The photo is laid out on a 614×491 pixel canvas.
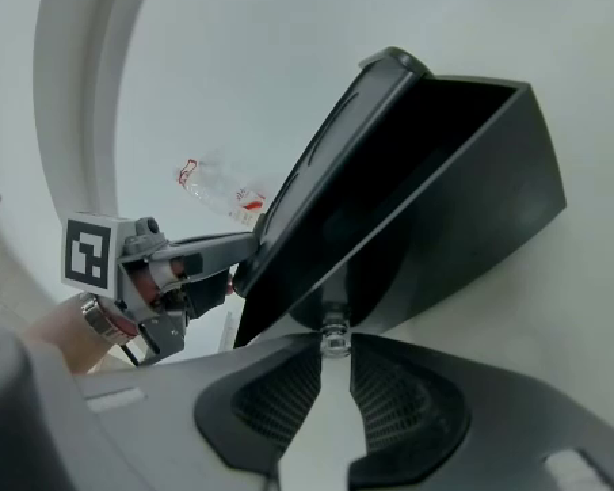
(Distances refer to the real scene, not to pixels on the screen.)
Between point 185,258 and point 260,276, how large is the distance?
70 mm

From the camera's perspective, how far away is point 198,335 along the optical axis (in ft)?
3.826

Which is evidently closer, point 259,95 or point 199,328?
point 259,95

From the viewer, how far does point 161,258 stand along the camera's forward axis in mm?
164

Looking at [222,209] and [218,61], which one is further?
[222,209]

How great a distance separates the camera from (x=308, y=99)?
0.365 m

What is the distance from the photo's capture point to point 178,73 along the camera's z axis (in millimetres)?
327

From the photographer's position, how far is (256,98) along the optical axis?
0.369 meters

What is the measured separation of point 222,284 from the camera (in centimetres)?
23.0

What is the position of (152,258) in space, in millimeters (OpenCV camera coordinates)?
(-135, 12, 161)

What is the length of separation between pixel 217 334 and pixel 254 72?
1.240 metres

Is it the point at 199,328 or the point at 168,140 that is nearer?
the point at 168,140

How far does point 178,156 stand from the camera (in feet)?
1.552

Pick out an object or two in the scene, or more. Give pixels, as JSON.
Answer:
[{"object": "drawer knob", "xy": [334, 331]}]

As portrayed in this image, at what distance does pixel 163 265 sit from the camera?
0.547 feet

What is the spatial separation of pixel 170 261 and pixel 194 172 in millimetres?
399

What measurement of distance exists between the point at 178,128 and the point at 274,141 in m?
0.243

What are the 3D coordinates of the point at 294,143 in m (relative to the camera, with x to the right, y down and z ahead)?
(-0.032, -0.232, 0.437)
